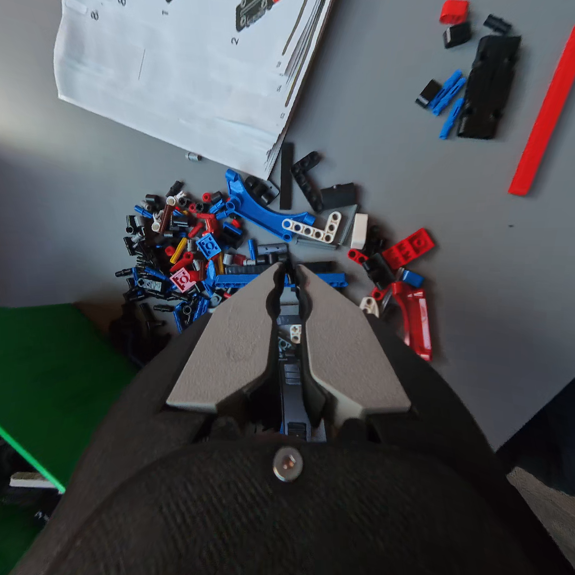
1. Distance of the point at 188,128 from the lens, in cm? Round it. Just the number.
20
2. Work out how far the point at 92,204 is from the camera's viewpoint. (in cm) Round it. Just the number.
22
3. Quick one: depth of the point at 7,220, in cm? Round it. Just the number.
23
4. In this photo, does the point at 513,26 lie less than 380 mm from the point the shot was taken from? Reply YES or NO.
YES.
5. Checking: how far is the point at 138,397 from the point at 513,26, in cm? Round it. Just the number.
28
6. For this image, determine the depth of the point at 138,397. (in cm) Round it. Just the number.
7
